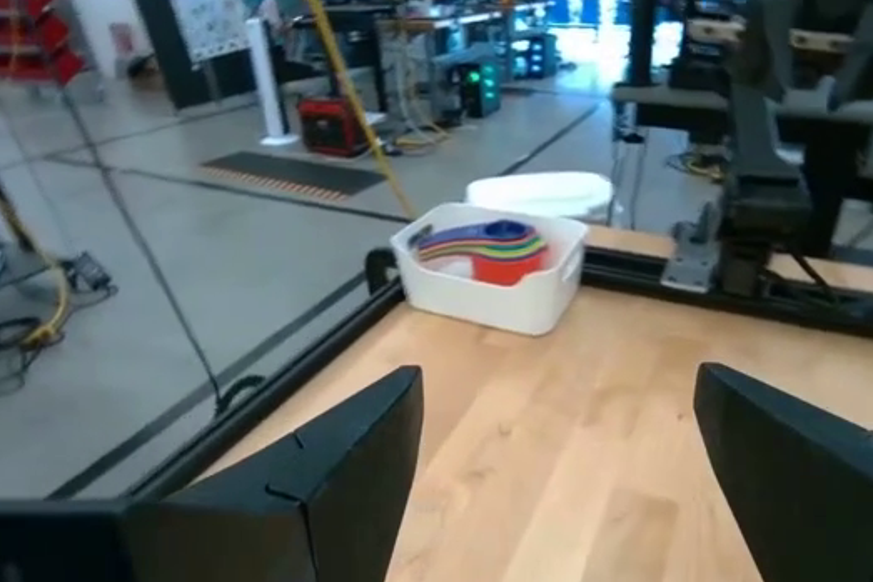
Q: What depth does the camera see the white basket located at (523, 309) at in cm?
A: 56
